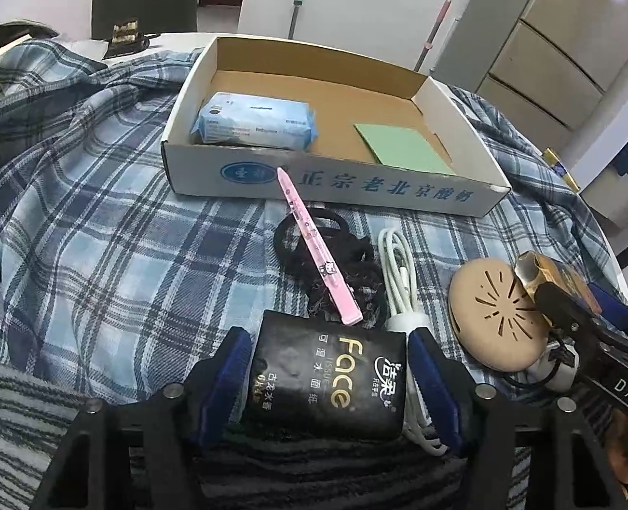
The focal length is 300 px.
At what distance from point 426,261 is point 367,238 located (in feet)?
0.15

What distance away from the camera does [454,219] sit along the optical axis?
215 millimetres

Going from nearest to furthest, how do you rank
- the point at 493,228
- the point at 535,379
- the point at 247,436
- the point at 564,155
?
the point at 247,436, the point at 535,379, the point at 493,228, the point at 564,155

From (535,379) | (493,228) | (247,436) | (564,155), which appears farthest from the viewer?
(564,155)

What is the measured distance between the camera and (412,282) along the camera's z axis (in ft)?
0.49

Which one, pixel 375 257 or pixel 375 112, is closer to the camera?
pixel 375 257

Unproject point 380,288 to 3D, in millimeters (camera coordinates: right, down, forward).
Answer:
(34, 17, 148)

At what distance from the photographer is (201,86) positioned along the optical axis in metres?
0.20

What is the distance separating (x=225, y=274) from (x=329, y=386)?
0.08m

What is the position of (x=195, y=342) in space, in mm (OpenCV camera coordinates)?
(-55, 40, 124)

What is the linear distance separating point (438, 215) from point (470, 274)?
61mm

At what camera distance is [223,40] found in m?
0.22

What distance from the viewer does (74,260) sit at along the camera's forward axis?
12.3cm

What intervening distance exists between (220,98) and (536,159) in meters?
0.34

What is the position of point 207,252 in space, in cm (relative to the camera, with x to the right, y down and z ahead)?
(-5.7, -0.1, 15.1)

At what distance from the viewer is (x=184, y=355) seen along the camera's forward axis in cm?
12.0

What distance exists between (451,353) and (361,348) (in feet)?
0.23

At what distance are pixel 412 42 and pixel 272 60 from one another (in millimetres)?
1236

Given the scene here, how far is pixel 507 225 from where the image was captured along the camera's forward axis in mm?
227

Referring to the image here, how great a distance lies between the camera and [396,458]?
0.10 metres

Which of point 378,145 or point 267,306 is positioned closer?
point 267,306

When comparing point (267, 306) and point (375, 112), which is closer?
point (267, 306)

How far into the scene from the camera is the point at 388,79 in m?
0.28
